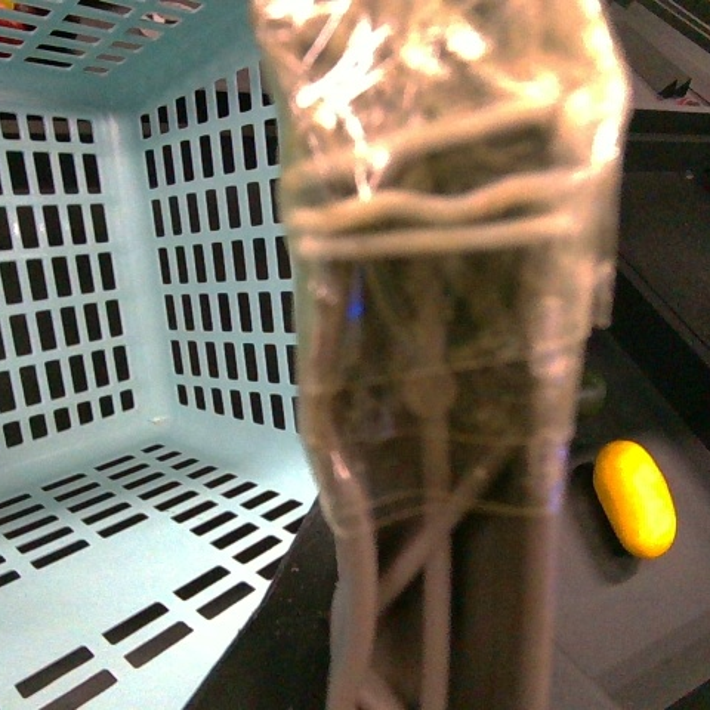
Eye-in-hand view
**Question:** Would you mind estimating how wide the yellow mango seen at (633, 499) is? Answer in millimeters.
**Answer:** Probably around 73 mm.

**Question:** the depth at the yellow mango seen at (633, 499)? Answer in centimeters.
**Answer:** Its depth is about 62.6 cm.

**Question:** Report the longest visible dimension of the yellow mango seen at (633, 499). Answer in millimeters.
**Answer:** 128 mm, roughly.

